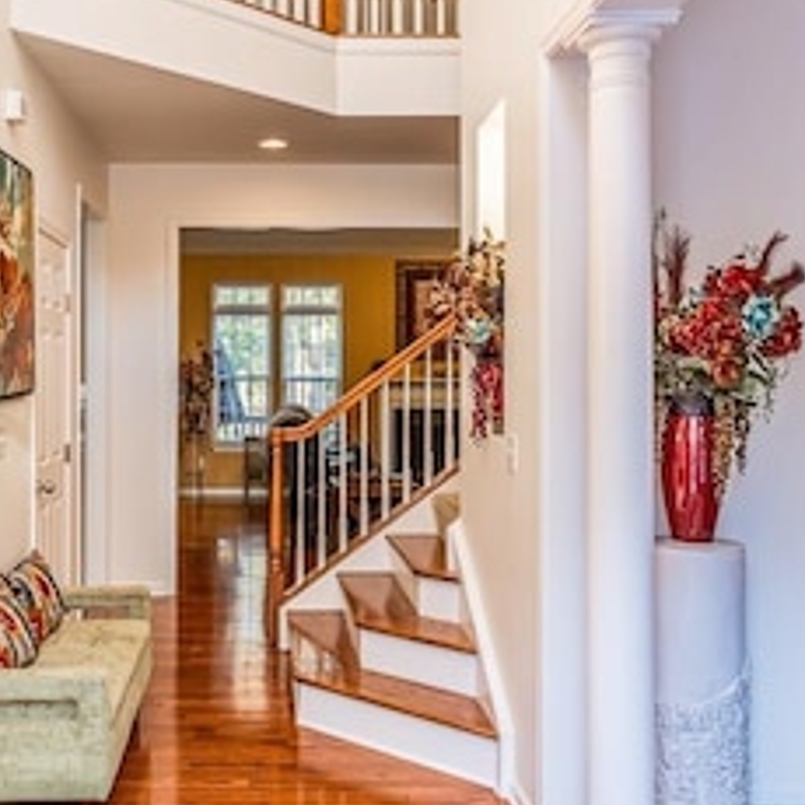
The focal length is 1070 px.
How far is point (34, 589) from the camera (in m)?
4.020
